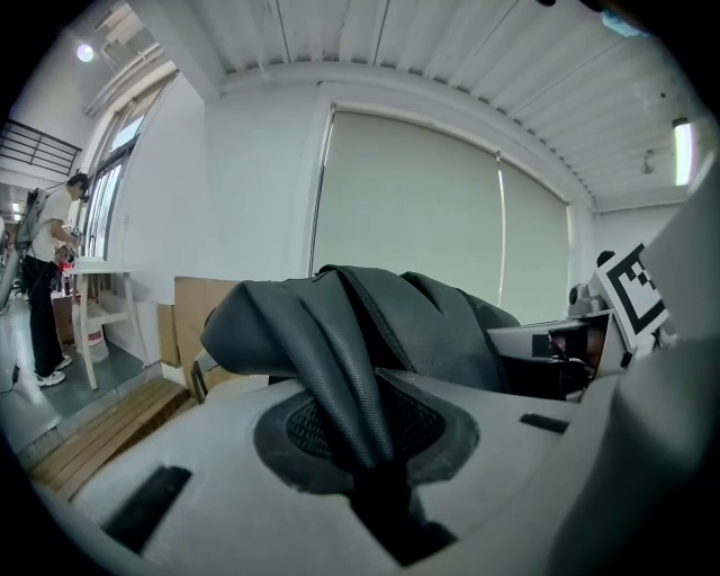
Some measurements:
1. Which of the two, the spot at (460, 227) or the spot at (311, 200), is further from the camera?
the spot at (460, 227)
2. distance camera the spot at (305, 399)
around 2.8in
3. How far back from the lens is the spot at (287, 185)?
around 36.3in
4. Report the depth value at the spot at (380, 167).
around 45.7in
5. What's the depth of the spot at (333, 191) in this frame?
around 45.3in
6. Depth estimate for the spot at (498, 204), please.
around 51.2in
